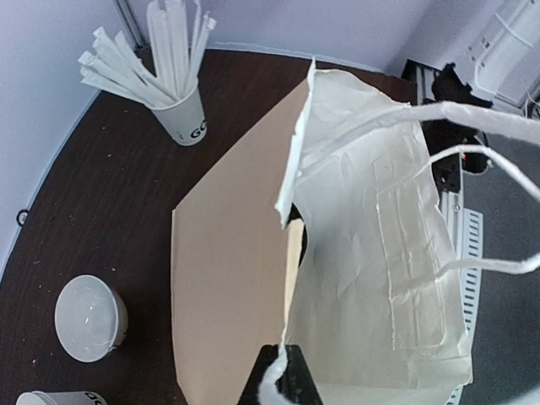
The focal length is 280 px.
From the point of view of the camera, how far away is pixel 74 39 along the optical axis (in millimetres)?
451

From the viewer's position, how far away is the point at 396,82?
1.660 ft

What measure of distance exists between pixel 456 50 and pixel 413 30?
0.105 m

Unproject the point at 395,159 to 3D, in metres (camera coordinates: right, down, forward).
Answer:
(0.091, -0.040, 0.204)

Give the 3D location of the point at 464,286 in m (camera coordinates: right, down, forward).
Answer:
(0.271, 0.110, 0.341)

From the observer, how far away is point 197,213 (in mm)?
264

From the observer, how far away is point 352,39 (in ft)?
1.710

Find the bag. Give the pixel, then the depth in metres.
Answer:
(380,253), 0.202 metres

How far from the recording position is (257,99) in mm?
500

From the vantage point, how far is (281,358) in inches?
3.16

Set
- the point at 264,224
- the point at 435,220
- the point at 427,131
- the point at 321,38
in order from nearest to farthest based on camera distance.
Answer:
the point at 264,224, the point at 435,220, the point at 427,131, the point at 321,38

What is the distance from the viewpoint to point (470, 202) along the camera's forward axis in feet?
1.285

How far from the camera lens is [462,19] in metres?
0.386

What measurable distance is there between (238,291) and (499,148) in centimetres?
56.5

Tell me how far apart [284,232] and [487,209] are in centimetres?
44.4

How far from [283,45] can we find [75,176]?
1.762 ft

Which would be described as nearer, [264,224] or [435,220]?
[264,224]

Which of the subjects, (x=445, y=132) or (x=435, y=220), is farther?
(x=445, y=132)
